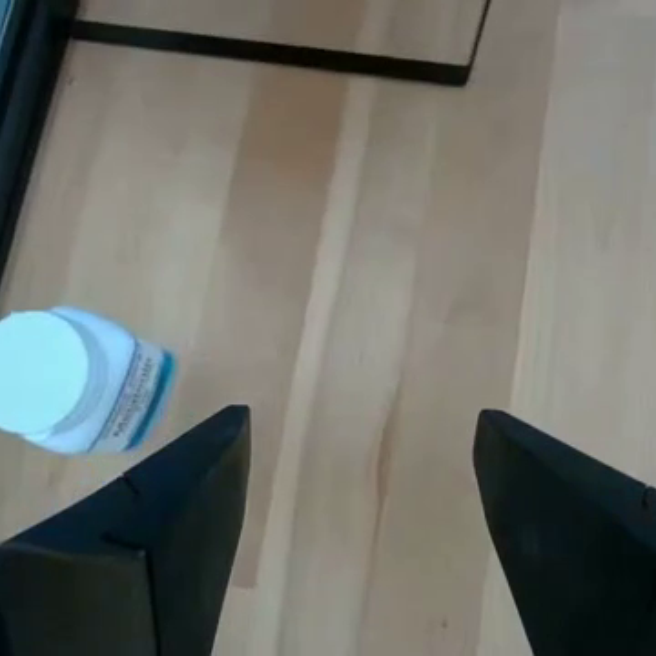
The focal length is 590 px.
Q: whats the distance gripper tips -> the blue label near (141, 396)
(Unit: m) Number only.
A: 0.143
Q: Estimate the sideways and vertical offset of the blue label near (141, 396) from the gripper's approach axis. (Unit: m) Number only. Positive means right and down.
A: -0.077, 0.047
